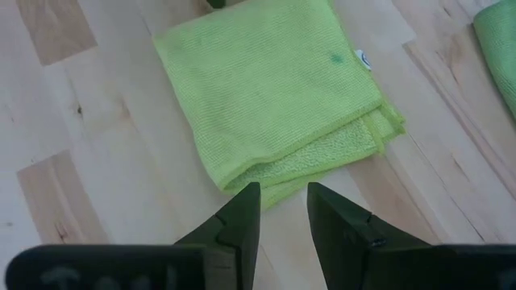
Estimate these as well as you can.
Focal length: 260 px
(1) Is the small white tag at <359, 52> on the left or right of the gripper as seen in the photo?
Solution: I'd say right.
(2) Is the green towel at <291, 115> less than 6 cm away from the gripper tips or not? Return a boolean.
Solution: False
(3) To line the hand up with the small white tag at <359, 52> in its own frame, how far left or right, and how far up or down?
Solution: Go 0.078 m right and 0.053 m up.
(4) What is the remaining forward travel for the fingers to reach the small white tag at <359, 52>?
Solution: 0.152 m in the pointing direction.
